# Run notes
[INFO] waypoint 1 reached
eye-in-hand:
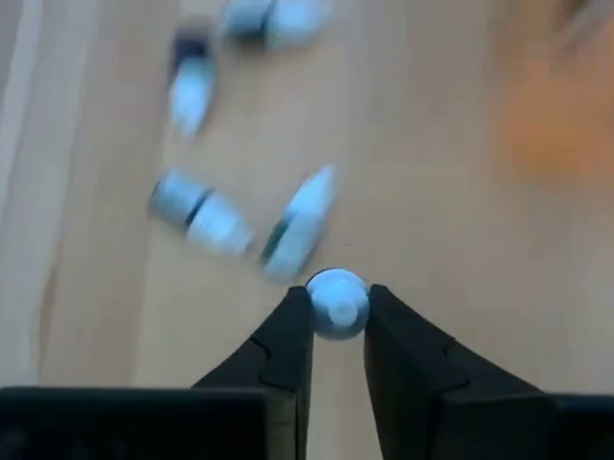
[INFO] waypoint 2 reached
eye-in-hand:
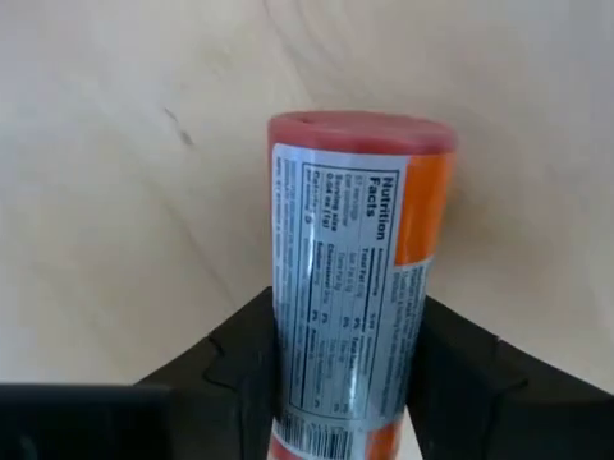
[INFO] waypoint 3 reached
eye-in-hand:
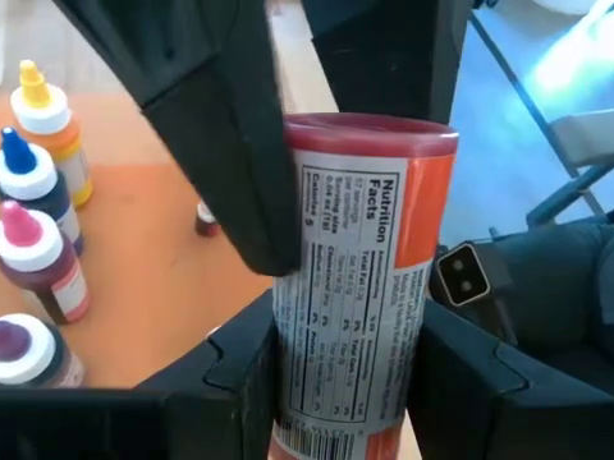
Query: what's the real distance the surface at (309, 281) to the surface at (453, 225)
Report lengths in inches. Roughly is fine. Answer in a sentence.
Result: I'd say 65 in.
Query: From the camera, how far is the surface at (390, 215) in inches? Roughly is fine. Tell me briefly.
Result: Maybe 3 in.
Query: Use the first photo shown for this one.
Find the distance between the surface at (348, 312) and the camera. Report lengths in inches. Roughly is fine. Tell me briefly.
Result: Estimated at 4 in.
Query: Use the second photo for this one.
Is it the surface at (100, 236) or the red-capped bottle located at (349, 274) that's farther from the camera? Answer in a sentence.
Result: The surface at (100, 236), it's more distant.
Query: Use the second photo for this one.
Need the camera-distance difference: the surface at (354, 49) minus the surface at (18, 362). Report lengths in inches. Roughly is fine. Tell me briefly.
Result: About -1 in.
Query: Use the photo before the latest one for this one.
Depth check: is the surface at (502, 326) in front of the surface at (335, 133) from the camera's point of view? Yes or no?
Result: no
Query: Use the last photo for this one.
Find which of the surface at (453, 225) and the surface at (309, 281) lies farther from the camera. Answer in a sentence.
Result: The surface at (453, 225) is further.
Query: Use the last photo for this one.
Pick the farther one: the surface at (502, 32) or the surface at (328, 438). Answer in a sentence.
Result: The surface at (502, 32) is farther.
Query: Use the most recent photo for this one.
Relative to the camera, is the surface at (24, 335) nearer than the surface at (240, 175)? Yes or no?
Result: no
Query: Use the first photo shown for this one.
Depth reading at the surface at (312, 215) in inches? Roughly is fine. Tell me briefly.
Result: Close to 7 in.
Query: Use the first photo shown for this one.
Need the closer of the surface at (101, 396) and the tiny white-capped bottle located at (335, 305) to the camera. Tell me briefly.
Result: the surface at (101, 396)
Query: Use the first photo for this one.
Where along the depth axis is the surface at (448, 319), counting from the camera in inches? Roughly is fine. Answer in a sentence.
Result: It's roughly 7 in from the lens.
